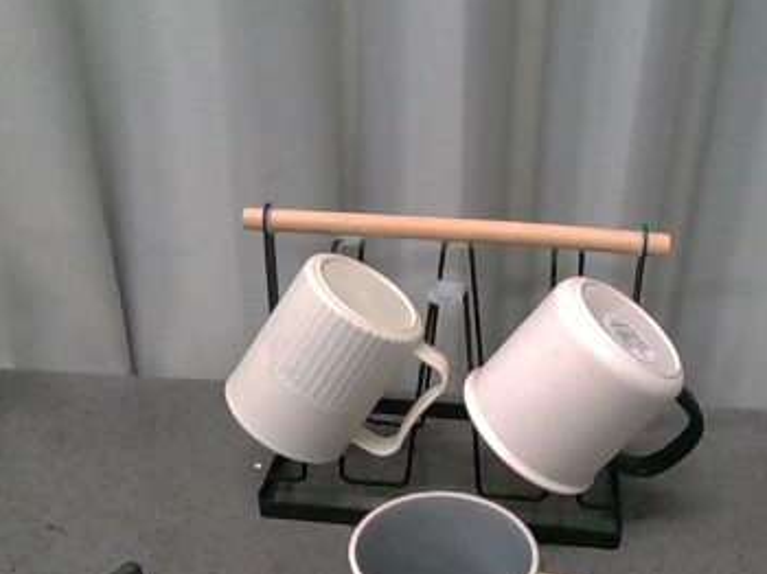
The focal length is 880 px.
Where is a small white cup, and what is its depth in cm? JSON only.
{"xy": [586, 373], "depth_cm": 44.4}
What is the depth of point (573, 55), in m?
0.593
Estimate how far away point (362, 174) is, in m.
0.640
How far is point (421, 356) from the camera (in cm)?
49.5
